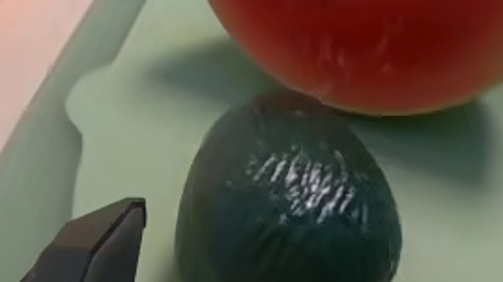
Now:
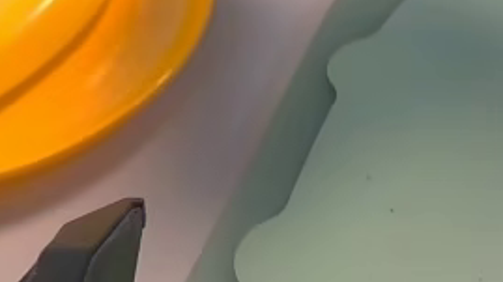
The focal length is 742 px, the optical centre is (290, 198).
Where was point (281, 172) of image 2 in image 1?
[111, 32]
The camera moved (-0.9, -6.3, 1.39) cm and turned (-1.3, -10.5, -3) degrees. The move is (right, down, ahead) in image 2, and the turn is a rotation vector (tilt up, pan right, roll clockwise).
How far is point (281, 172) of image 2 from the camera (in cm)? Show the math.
Match in image 1: (111, 32)
Lens distortion: small
Without the rotation = (111, 32) rotated by (1.3, 10.5, 3) degrees = (259, 13)
Parallax in y = 13 − 172 = -159 px
Pixels from centre = 13 − 198 = -185 px
Depth = (focal length × move down − pixels from centre × move ahead) ÷ parallax = (742 × (-6.3) − (-185) × 1.39) ÷ (-159) = (-4674.6 − (-257.15)) ÷ (-159) = -4417.45 ÷ (-159) = 27.8 cm
